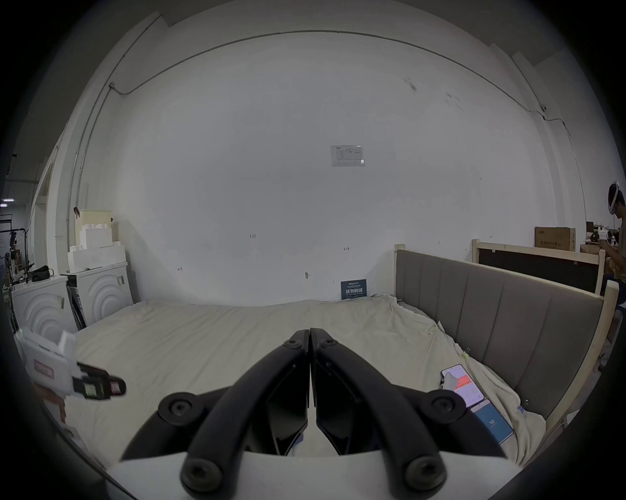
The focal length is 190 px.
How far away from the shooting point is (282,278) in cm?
121.3

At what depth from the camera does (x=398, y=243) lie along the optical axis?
1.208 meters

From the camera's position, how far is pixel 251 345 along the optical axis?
2.225 ft

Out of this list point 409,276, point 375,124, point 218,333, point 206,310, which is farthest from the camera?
point 375,124

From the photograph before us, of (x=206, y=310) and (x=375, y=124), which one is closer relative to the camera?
(x=206, y=310)

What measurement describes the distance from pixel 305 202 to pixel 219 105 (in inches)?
44.80

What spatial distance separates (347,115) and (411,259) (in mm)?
1106

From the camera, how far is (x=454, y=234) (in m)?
1.210

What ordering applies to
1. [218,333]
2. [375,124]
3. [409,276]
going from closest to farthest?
[218,333]
[409,276]
[375,124]

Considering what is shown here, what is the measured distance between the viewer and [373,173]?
1.164 m

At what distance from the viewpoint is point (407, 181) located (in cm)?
117.1

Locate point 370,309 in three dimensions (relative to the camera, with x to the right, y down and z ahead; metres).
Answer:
(0.308, 0.321, 0.947)

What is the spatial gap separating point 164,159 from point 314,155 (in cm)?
127.3

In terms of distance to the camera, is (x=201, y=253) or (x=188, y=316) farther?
(x=201, y=253)

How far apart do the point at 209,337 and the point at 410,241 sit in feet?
4.480

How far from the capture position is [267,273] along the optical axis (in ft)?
3.963

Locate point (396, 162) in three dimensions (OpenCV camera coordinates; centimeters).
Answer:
(60.2, -63.4, 115.8)

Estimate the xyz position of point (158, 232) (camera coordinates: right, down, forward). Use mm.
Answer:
(-1267, -145, 1166)

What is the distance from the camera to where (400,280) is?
3.390 ft

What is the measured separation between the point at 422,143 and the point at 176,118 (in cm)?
212.1

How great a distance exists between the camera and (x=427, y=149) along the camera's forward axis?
3.759 feet

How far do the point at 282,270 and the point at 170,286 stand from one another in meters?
0.983
